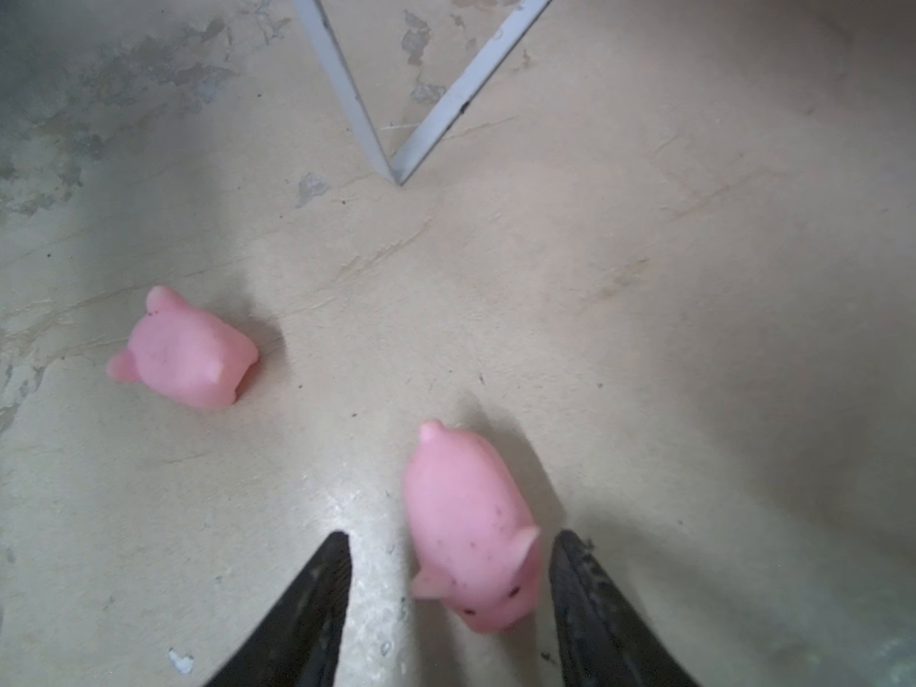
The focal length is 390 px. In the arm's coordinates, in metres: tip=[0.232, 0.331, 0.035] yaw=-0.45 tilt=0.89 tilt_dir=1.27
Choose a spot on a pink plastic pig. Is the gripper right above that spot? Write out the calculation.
Pink plastic pig: pixel (184, 354)
Spot straight below the gripper: (447, 559)
Offset right in the picture ≈ -0.088 m
Offset up in the picture ≈ 0.056 m
Picture right, in the arm's axes = (cos(yaw), sin(yaw)) = (cos(-0.45), sin(-0.45)) = (0.900, -0.435)
Picture up, in the arm's axes = (-sin(yaw), cos(yaw)) = (0.435, 0.900)
Move = offset right * picture right + offset up * picture up = -0.088 * (0.900, -0.435) + 0.056 * (0.435, 0.900) = (-0.055, 0.089) m
Goal = tip + move = (0.232, 0.331) + (-0.055, 0.089) = (0.177, 0.420) m
Length of the move = sqrt((-0.055)^2 + 0.089^2) = 0.105 m
Lined up (within 0.02 m)? 0.105 >= 0.02, so no
